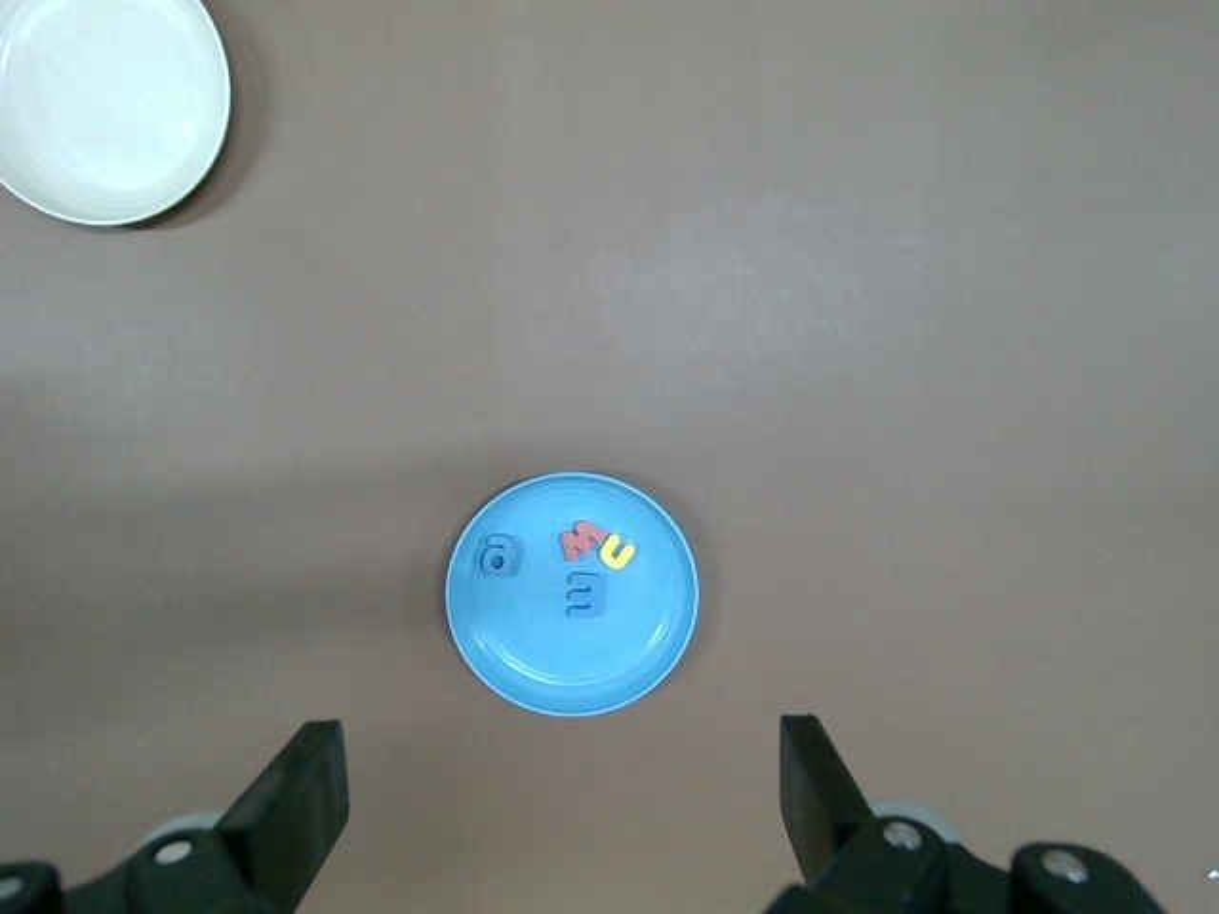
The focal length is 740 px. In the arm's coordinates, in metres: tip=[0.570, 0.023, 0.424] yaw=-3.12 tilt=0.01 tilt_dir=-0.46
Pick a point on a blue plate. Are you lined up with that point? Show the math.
Blue plate: at (574, 579)
Where the gripper would land: (599, 479)
Error right in the picture ~ -0.022 m
Error up in the picture ~ -0.083 m
Picture right, in the arm's axes = (cos(yaw), sin(yaw)) = (cos(-3.12), sin(-3.12)) = (-1.000, -0.022)
Picture up, in the arm's axes = (-sin(yaw), cos(yaw)) = (0.022, -1.000)
Move = error right * picture right + error up * picture up = -0.022 * (-1.000, -0.022) + (-0.083) * (0.022, -1.000) = (0.020, 0.083) m
Goal = tip + move = (0.570, 0.023) + (0.020, 0.083) = (0.590, 0.106) m
Distance to move = sqrt(0.020**2 + 0.083**2) = 0.085 m
Lined up (within 0.02 m)? 0.085 >= 0.02, so no
